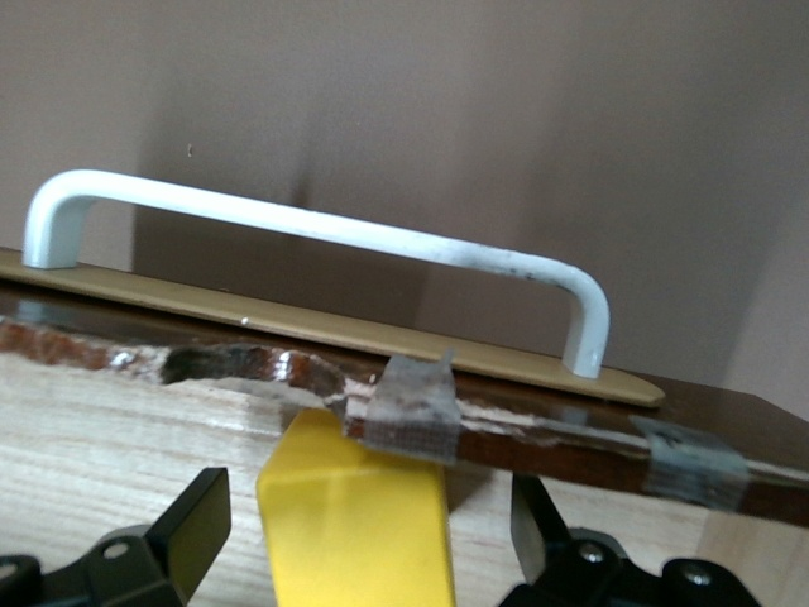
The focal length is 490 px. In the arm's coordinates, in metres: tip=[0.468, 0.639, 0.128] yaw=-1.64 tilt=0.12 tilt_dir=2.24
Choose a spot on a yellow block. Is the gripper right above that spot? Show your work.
Yellow block: pixel (352, 515)
Going straight down, the gripper lands at: (375, 483)
Offset right in the image ≈ -0.002 m
Offset up in the image ≈ 0.011 m (measured in the arm's xy plane; from this camera angle, the point appears below the landing spot)
Image right, in the arm's axes = (cos(yaw), sin(yaw)) = (cos(-1.64), sin(-1.64)) = (-0.069, -0.998)
Image up, in the arm's axes = (-sin(yaw), cos(yaw)) = (0.998, -0.069)
Move = offset right · image right + offset up · image up = -0.002 · (-0.069, -0.998) + 0.011 · (0.998, -0.069) = (0.011, 0.001) m
New position = tip + move = (0.468, 0.639) + (0.011, 0.001) = (0.479, 0.640) m
Length of the move = √(0.011² + 0.001²) = 0.011 m
Lined up (within 0.02 m)? 0.011 < 0.02, so yes
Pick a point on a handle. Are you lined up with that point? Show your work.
Handle: pixel (66, 196)
Going straight down, the gripper lands at: (375, 483)
Offset right in the image ≈ -0.085 m
Offset up in the image ≈ 0.095 m
Image right, in the arm's axes = (cos(yaw), sin(yaw)) = (cos(-1.64), sin(-1.64)) = (-0.069, -0.998)
Image up, in the arm's axes = (-sin(yaw), cos(yaw)) = (0.998, -0.069)
Move = offset right · image right + offset up · image up = -0.085 · (-0.069, -0.998) + 0.095 · (0.998, -0.069) = (0.101, 0.078) m
New position = tip + move = (0.468, 0.639) + (0.101, 0.078) = (0.569, 0.717) m
Length of the move = √(0.101² + 0.078²) = 0.128 m
Lined up (within 0.02 m)? 0.128 ≥ 0.02, so no
